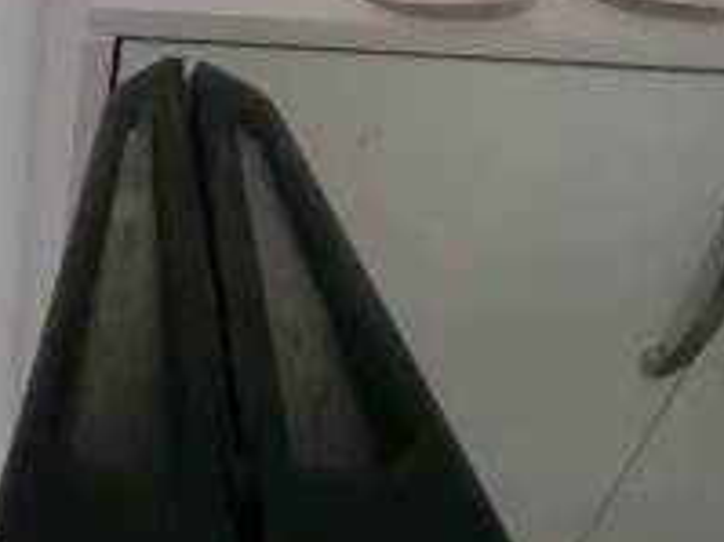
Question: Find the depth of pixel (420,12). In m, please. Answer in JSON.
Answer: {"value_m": 0.334}

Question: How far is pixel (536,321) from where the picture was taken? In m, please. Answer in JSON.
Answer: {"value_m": 0.426}

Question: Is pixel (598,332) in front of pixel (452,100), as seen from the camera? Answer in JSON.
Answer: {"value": false}

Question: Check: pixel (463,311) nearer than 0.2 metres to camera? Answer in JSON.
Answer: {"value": false}

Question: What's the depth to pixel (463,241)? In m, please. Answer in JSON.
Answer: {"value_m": 0.392}

